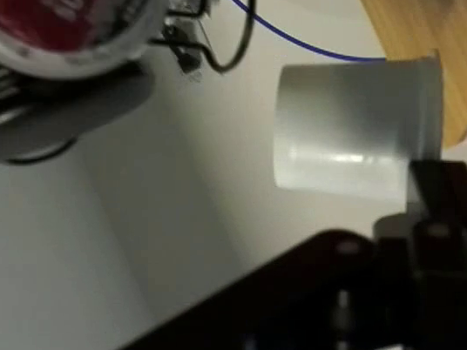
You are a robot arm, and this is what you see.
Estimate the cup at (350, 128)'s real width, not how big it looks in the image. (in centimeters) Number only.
4.8

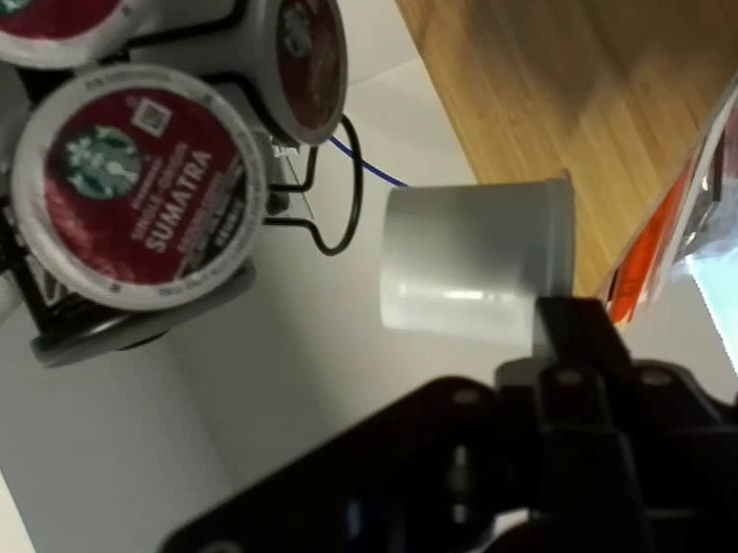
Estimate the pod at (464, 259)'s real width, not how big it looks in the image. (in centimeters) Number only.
4.8

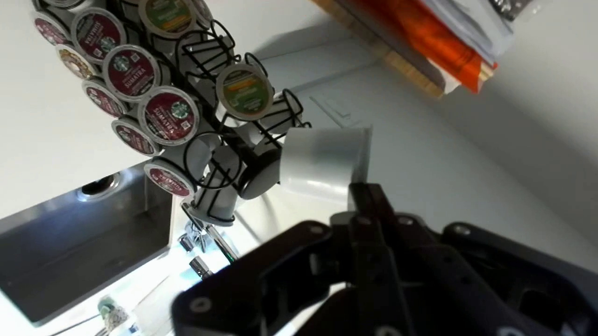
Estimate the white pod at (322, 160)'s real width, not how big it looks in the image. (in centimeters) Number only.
4.7

